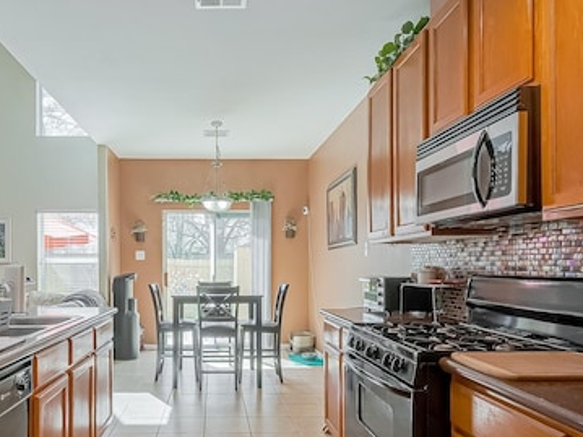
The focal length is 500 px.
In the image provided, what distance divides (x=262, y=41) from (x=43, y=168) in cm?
454

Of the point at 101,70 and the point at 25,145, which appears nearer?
the point at 101,70

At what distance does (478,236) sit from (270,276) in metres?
4.60

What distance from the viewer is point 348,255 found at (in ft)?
17.0

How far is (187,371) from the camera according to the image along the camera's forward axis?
537cm

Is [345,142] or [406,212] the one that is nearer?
[406,212]

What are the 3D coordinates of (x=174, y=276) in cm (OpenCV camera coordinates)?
(-167, 83, 695)

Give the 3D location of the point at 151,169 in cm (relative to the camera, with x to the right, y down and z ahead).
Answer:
(-198, -69, 691)

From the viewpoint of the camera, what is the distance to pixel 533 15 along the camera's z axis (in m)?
1.71

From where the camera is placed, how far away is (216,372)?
188 inches

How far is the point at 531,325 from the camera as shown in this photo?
6.78 feet

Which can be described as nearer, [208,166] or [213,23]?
[213,23]

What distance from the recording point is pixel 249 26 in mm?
3017

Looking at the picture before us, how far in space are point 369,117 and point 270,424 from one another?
7.42ft

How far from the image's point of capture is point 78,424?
248 centimetres

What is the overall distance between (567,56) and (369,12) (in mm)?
1597

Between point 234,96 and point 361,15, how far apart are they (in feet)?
5.37

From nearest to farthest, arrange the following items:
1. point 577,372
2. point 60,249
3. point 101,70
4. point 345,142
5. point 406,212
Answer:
1. point 577,372
2. point 406,212
3. point 101,70
4. point 345,142
5. point 60,249

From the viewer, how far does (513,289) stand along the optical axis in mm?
2203

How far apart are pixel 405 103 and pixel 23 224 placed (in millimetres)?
5611

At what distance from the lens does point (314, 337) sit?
6724mm

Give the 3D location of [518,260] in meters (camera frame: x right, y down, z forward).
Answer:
(0.96, 0.18, 2.31)

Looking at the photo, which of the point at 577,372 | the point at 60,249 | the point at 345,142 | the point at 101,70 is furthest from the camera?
the point at 60,249
